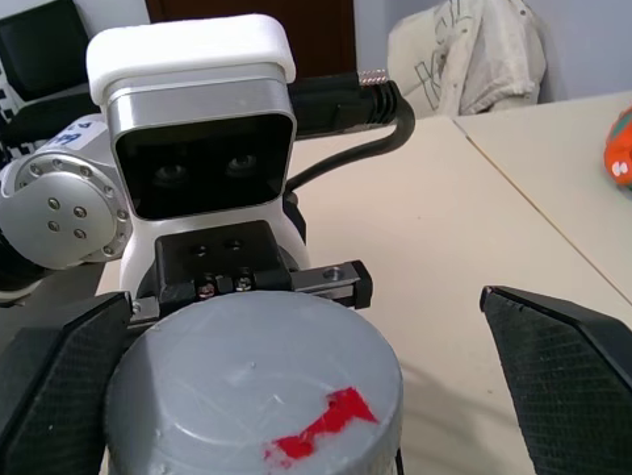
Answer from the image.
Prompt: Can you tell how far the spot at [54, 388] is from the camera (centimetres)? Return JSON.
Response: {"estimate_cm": 6.1}

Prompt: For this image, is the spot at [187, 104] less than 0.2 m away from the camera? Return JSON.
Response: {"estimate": true}

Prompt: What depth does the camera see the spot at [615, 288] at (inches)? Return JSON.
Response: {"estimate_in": 15.1}

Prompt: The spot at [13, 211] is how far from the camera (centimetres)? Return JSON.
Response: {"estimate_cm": 22.0}

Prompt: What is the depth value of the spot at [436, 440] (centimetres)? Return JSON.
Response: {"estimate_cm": 28.8}

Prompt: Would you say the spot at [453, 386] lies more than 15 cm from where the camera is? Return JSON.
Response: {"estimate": true}

